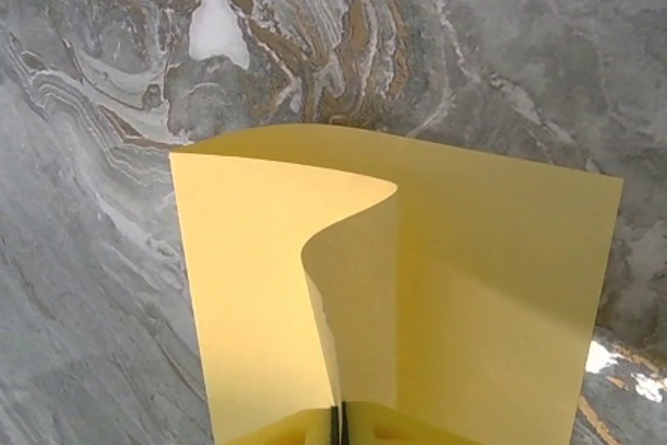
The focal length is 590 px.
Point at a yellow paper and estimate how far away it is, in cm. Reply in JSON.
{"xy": [416, 277], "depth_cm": 11.8}
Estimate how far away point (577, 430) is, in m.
0.110
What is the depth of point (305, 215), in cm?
11.7
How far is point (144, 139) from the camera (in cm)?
17.1
